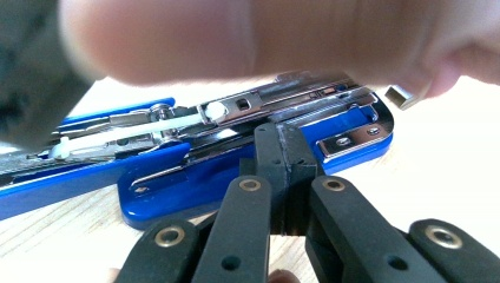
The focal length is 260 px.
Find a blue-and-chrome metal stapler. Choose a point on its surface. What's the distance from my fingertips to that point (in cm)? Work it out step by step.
Where the fingertips would meet: at (271, 158), depth ~ 11.4 cm
Blue-and-chrome metal stapler: at (164, 150), depth ~ 8.8 cm
Forward = object depth - fingertip depth = 8.8 - 11.4 = -2.6 cm
Right of the fingertips ~ -3.9 cm
Down from the fingertips ~ -0.4 cm
Straight-line distance = sqrt(forward**2 + right**2 + down**2) = sqrt((-2.6)**2 + (-3.9)**2 + (-0.4)**2) = 4.7 cm
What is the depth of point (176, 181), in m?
0.102
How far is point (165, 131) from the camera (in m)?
0.093
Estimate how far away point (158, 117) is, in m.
0.096
